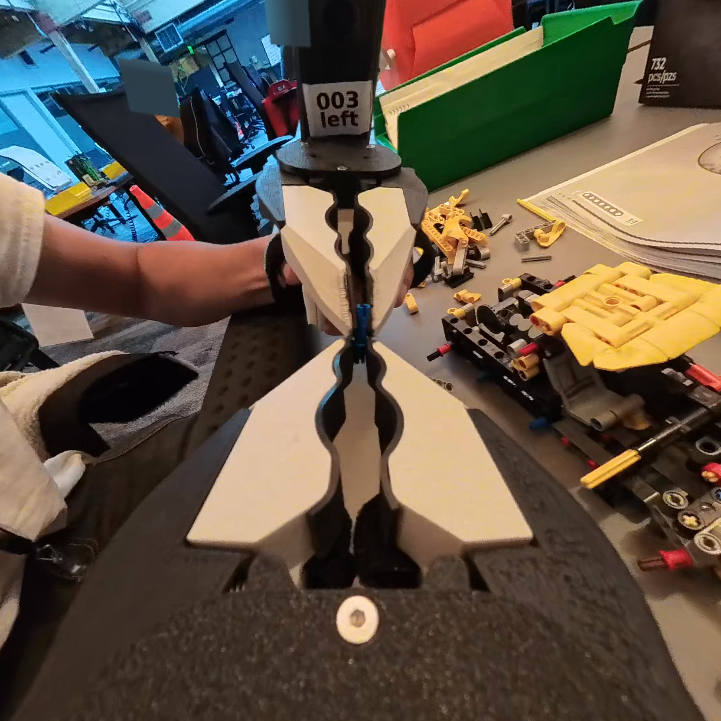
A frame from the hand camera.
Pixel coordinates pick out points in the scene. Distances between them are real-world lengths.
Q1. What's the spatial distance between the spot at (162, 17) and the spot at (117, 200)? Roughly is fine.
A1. 323 centimetres

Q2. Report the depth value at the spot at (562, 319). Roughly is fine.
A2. 16 centimetres

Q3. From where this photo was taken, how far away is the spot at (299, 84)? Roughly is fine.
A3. 20 centimetres

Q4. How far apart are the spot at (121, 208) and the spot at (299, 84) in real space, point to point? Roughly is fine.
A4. 506 centimetres

